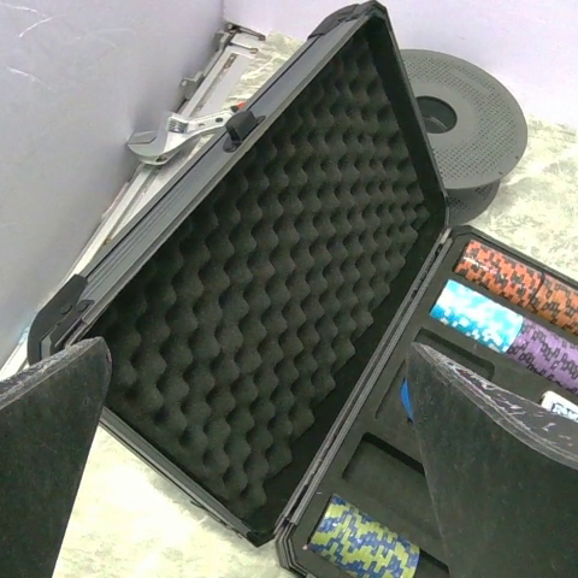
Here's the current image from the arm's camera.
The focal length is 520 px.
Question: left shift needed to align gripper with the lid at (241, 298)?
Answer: Yes.

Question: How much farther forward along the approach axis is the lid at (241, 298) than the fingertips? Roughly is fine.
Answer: That'd be 13 centimeters.

